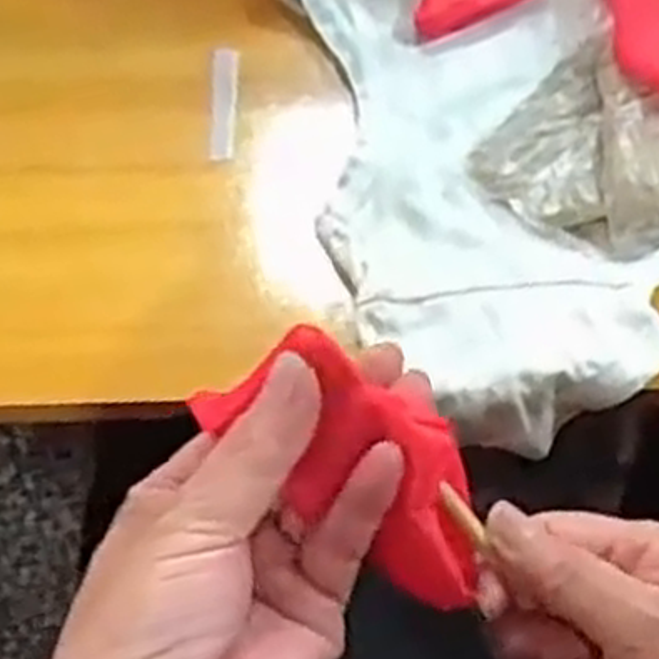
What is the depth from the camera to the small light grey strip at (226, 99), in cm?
52.1
